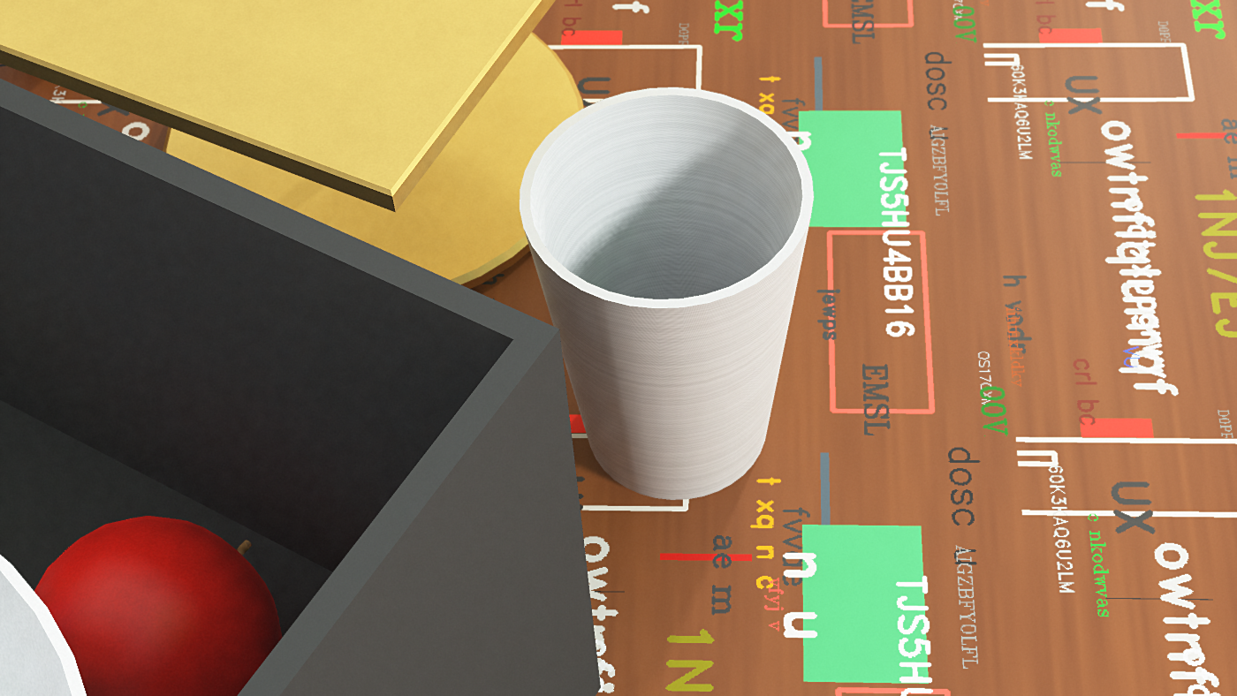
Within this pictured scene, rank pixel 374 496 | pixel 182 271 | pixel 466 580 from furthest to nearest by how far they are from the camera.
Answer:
pixel 374 496, pixel 182 271, pixel 466 580

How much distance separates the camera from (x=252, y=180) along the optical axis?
742mm

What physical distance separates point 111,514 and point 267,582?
5.8cm

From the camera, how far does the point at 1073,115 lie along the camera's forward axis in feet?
2.469

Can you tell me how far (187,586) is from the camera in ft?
1.871

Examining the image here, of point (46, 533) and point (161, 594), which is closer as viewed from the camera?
point (161, 594)

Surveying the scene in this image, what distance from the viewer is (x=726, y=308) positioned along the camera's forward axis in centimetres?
57.4

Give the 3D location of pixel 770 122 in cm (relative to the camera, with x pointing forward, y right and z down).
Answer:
(60.7, 4.3, -6.4)

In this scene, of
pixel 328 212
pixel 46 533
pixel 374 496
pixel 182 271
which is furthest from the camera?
pixel 328 212

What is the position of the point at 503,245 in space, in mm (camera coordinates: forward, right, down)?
(719, -39, -34)

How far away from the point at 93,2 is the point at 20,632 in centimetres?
19.0

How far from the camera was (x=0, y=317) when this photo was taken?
644 millimetres

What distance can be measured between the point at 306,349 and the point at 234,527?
13.0 cm

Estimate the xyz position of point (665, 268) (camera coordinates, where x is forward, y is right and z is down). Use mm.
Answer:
(665, 15, -25)

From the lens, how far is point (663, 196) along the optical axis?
0.643 m

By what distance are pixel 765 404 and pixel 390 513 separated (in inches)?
8.05

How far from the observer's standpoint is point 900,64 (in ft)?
2.532

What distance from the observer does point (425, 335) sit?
1.671 feet

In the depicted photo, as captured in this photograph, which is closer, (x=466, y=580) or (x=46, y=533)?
(x=466, y=580)

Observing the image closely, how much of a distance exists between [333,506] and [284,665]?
0.573 feet

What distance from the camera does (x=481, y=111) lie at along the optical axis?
0.757 meters

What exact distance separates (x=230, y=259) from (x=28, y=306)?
0.118 m
